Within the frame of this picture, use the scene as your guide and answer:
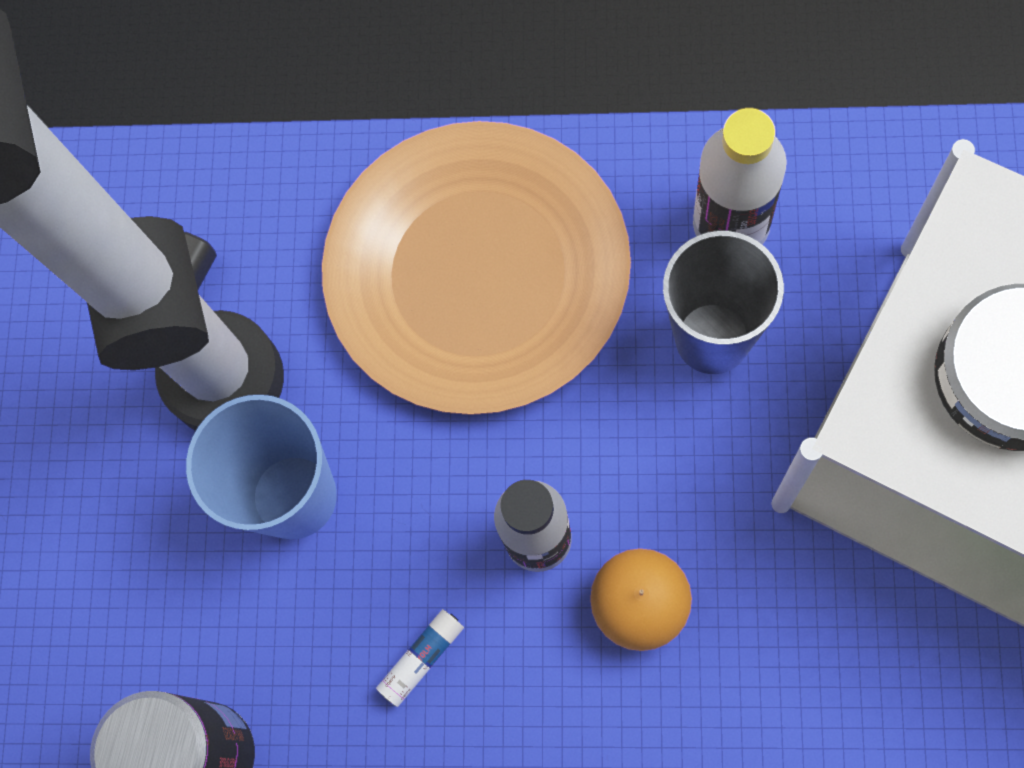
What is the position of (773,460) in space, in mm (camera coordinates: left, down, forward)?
(-170, 50, 954)

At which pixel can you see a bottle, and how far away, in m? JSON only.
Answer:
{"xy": [533, 525], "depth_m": 0.834}

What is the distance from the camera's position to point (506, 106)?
1.77 metres

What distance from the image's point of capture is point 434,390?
96.5 centimetres

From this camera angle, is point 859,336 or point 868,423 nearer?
point 868,423

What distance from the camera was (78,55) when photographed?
183.2cm

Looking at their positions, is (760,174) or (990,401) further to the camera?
(760,174)

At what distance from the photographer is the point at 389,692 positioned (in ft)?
3.00

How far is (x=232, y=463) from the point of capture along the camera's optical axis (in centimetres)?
92.6

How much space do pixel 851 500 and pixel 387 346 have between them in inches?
12.59

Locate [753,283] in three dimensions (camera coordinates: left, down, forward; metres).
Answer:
(-0.152, -0.063, 0.922)

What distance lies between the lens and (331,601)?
0.95 metres

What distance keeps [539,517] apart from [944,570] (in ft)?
0.90

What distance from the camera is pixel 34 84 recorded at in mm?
1826

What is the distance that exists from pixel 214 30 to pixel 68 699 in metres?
1.09

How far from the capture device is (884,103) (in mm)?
1736

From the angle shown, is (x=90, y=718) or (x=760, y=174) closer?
(x=760, y=174)

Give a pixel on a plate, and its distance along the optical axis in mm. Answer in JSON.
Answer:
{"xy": [476, 267], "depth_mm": 1000}

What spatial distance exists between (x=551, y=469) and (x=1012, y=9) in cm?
110.2
